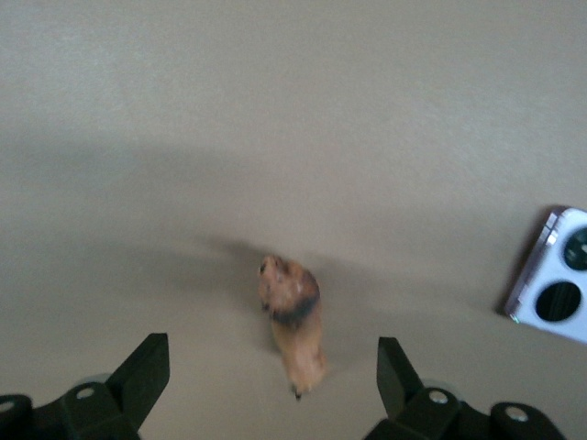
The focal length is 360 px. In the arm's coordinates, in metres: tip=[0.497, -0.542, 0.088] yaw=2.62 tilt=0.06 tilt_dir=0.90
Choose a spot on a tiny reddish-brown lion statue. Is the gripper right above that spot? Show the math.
Tiny reddish-brown lion statue: pixel (293, 315)
Spot straight below the gripper: (278, 325)
Error right in the image ≈ 0.009 m
Error up in the image ≈ 0.010 m
Image right, in the arm's axes = (cos(yaw), sin(yaw)) = (cos(2.62), sin(2.62)) = (-0.867, 0.498)
Image up, in the arm's axes = (-sin(yaw), cos(yaw)) = (-0.498, -0.867)
Move = error right × image right + error up × image up = 0.009 × (-0.867, 0.498) + 0.010 × (-0.498, -0.867) = (-0.013, -0.004) m
Goal = tip + move = (0.497, -0.542) + (-0.013, -0.004) = (0.484, -0.546) m
Length of the move = √((-0.013)² + (-0.004)²) = 0.014 m
Lined up (within 0.02 m)? 0.014 < 0.02, so yes
